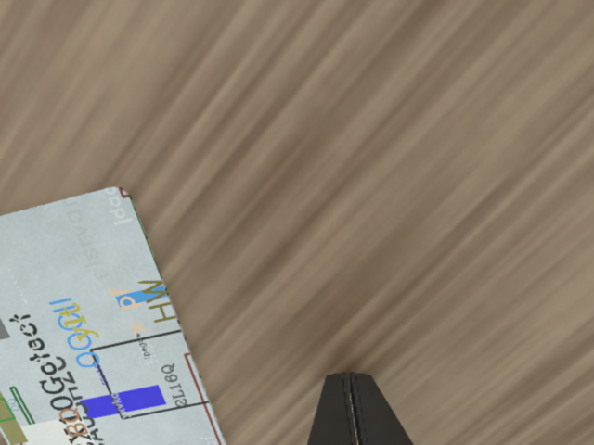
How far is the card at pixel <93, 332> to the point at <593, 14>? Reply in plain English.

Looks like 4.6 inches.

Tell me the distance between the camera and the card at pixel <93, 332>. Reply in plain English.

I'd say 3.8 inches.

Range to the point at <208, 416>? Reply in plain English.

I'd say 4.0 inches.

